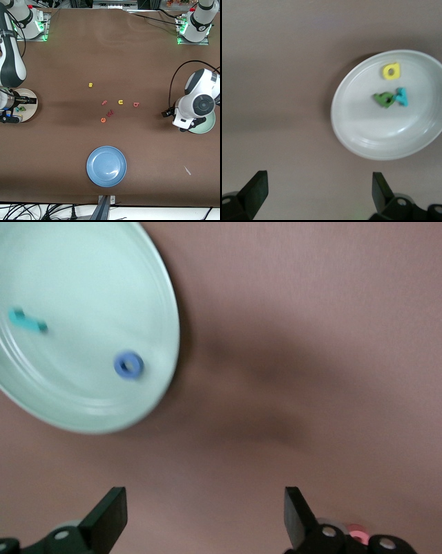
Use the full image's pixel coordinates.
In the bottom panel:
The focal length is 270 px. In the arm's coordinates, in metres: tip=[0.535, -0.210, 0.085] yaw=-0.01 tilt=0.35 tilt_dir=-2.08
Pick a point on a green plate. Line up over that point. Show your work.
Green plate: at (83, 402)
Going straight down, the gripper lands at: (228, 420)
Gap right in the image ≈ -0.136 m
Gap up in the image ≈ 0.018 m
Image right, in the arm's axes = (cos(yaw), sin(yaw)) = (cos(-0.01), sin(-0.01)) = (1.000, -0.010)
Image up, in the arm's axes = (-sin(yaw), cos(yaw)) = (0.010, 1.000)
Move = gap right × image right + gap up × image up = -0.136 × (1.000, -0.010) + 0.018 × (0.010, 1.000) = (-0.136, 0.019) m
Goal = tip + move = (0.535, -0.210) + (-0.136, 0.019) = (0.399, -0.191) m
Length of the move = √((-0.136)² + 0.019²) = 0.137 m
Lined up before the move (within 0.02 m)? 0.137 ≥ 0.02, so no
